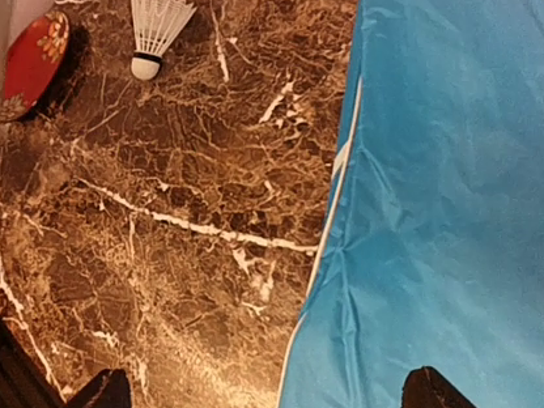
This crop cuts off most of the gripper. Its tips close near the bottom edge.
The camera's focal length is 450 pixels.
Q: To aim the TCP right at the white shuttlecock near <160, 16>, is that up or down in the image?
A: Up
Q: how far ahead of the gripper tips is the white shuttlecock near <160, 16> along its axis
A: 0.337 m
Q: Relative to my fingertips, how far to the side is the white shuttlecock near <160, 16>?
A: 0.096 m left
